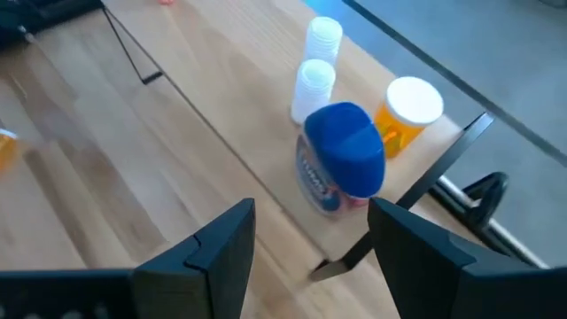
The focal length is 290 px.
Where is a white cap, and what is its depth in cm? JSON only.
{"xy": [414, 100], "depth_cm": 22.4}
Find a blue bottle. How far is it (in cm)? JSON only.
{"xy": [339, 151], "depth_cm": 17.2}
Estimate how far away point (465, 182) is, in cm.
142.7
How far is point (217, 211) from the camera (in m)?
0.387
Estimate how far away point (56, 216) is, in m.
0.362
